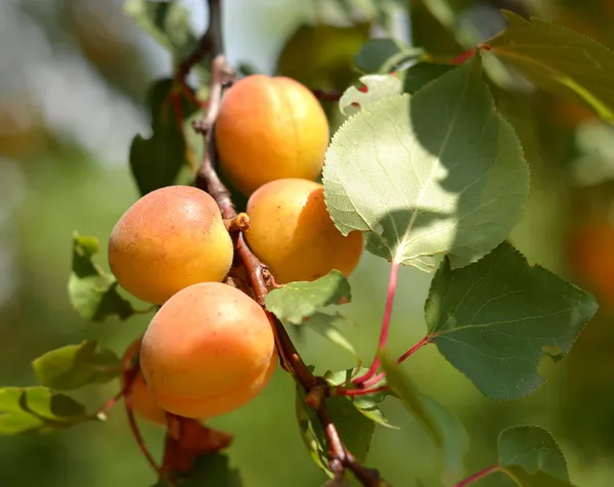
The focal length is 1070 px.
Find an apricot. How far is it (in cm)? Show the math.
Position in the image: (208, 351)
Endpoints: (156, 400), (257, 304)
Size in the image = √((257 − 156)² + (400 − 304)²) = 139 px
Physical size ≈ 4.4 cm
Distance from the camera = focal length × physical size / size in the image = 1070 × 4.4 / 139 = 33.9 cm
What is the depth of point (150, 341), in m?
0.34
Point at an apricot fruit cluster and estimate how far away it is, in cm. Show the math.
Position in the image: (201, 253)
Endpoints: (158, 422), (299, 84)
Size in the image = √((299 − 158)² + (422 − 84)²) = 366 px
Physical size ≈ 12.4 cm
Distance from the camera = focal length × physical size / size in the image = 1070 × 12.4 / 366 = 36.3 cm
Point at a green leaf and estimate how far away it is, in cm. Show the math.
Position in the image: (428, 173)
Endpoints: (330, 212), (516, 138)
Size in the image = √((516 − 330)² + (212 − 138)²) = 200 px
Physical size ≈ 6.9 cm
Distance from the camera = focal length × physical size / size in the image = 1070 × 6.9 / 200 = 36.9 cm
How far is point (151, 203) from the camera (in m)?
0.36
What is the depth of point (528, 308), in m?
0.36
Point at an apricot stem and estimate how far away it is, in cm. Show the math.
Position in the image: (384, 323)
Endpoints: (364, 382), (398, 263)
Size in the image = √((398 − 364)² + (382 − 263)²) = 124 px
Physical size ≈ 4.2 cm
Distance from the camera = focal length × physical size / size in the image = 1070 × 4.2 / 124 = 36.2 cm
